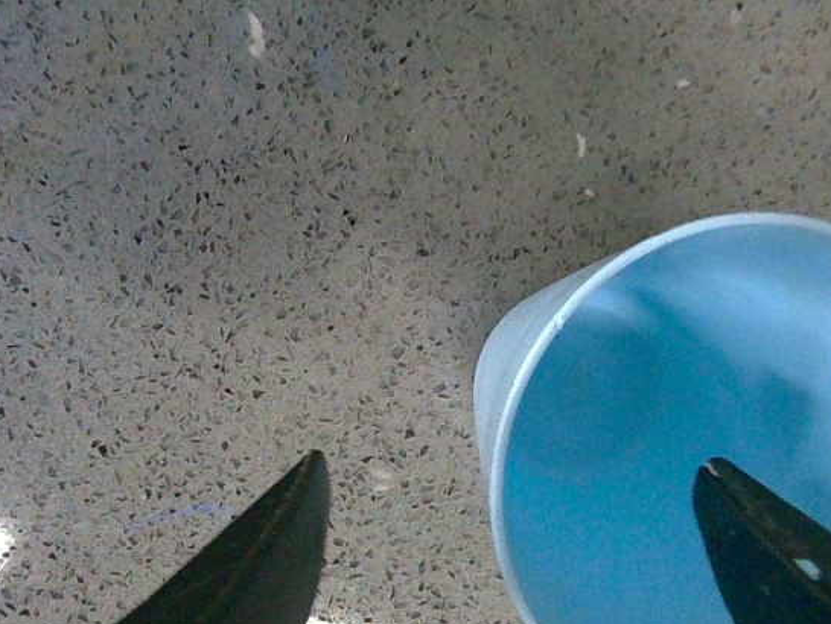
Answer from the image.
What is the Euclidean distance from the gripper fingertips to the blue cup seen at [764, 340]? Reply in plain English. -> About 2.6 in from the blue cup seen at [764, 340].
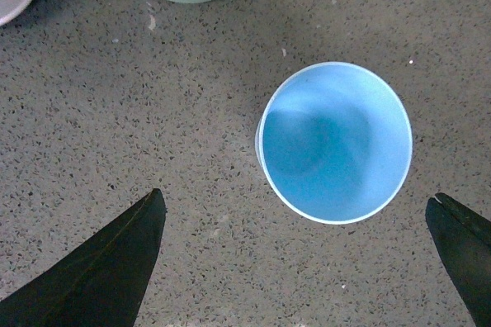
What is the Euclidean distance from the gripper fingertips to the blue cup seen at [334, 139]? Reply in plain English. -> About 5.4 in from the blue cup seen at [334, 139].
